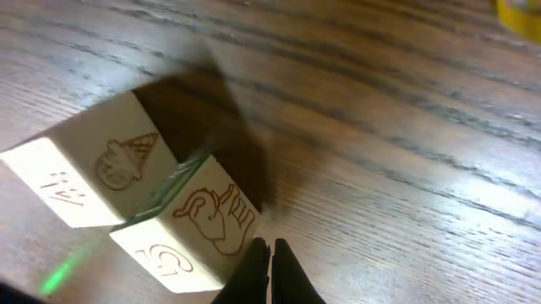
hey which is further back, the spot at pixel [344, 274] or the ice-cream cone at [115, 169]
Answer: spot at pixel [344, 274]
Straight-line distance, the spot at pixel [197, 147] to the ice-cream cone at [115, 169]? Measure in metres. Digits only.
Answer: 0.026
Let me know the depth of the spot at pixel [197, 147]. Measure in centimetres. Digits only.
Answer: 9.3
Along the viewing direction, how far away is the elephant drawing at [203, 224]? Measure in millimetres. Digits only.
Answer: 80
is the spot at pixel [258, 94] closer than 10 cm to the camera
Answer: yes
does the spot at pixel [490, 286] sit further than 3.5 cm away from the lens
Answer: yes
